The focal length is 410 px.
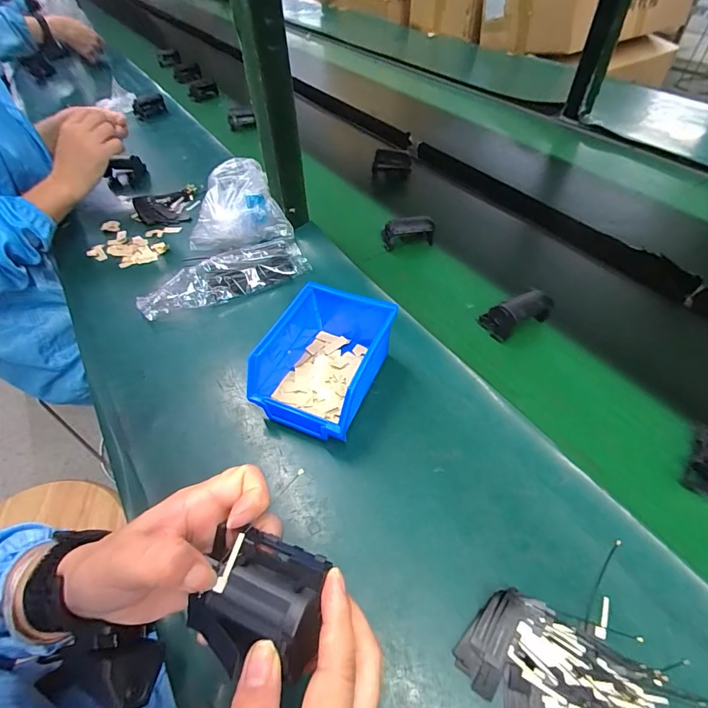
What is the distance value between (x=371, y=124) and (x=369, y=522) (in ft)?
2.827

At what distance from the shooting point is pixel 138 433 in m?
0.424

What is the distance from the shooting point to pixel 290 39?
142.1 cm

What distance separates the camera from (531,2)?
4.058ft

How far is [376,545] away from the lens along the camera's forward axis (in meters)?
0.343

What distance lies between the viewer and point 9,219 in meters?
0.555

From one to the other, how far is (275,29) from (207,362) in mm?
379

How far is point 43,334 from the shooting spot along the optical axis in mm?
691

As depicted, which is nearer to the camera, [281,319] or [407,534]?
[407,534]

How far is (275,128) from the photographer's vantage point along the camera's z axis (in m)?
0.527

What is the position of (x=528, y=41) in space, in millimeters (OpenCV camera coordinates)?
(559, -1002, 1320)

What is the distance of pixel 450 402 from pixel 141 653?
1.039 ft

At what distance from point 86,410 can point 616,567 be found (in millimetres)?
1387

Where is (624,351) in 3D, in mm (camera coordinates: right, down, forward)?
(360, -3, 548)

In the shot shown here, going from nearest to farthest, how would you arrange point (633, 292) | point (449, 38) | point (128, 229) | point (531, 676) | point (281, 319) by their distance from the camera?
point (531, 676) < point (281, 319) < point (633, 292) < point (128, 229) < point (449, 38)

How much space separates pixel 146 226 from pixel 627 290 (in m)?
0.742

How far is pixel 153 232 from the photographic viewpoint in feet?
2.174

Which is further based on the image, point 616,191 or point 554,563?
point 616,191

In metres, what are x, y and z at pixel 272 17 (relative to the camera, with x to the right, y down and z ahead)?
(-0.087, -0.359, 0.440)

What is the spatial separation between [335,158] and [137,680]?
3.019 ft

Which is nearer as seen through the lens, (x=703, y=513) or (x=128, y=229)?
(x=703, y=513)

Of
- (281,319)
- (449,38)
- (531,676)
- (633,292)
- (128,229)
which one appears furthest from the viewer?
(449,38)

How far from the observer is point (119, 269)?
0.619 m
